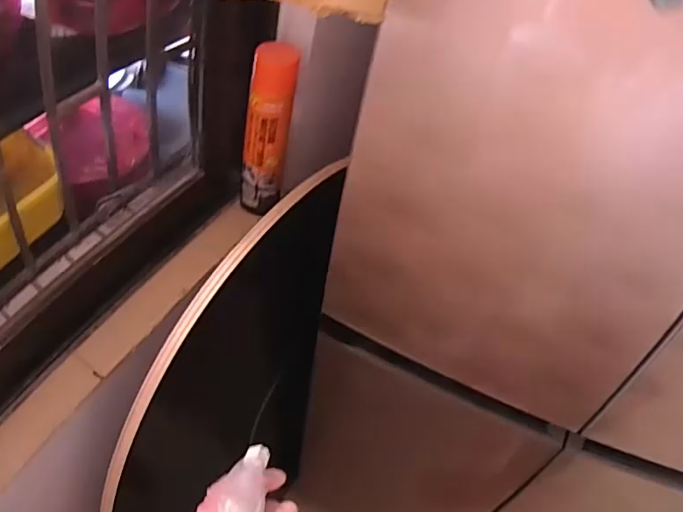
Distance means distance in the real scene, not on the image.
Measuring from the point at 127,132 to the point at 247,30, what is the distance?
1.115 feet

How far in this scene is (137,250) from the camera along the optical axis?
30.69 inches

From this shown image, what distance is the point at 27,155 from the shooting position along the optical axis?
2.475ft

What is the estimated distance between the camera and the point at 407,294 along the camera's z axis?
642 mm

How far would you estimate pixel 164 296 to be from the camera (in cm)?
73.4

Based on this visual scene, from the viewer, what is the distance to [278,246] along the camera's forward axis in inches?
32.01

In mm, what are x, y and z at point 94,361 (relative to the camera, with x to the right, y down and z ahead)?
(-320, 144, 637)

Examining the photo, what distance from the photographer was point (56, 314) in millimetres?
698

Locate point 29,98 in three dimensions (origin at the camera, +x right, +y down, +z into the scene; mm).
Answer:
(-529, -227, 762)

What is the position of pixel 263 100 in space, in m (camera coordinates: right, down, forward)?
(-0.111, -0.207, 0.715)

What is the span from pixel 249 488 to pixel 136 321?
339mm

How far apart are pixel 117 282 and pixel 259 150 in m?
0.29

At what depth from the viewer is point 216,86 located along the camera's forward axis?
70.5 centimetres

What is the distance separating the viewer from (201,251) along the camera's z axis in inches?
31.22

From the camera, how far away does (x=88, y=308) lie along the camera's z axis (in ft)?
2.31
